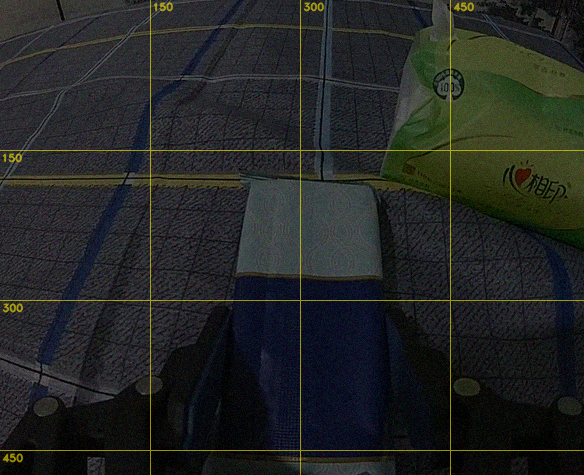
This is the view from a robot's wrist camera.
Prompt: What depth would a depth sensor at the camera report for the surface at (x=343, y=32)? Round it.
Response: 11 inches

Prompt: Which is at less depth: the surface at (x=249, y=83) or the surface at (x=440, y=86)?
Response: the surface at (x=440, y=86)

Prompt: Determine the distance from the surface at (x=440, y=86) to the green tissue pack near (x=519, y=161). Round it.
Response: 2 inches

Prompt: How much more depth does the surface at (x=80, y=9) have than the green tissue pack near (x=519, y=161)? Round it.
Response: 26 inches

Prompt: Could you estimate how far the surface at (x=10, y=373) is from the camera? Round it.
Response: 4 inches

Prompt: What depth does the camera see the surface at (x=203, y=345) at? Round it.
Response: 4 inches

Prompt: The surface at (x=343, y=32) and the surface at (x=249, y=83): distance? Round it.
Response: 5 inches

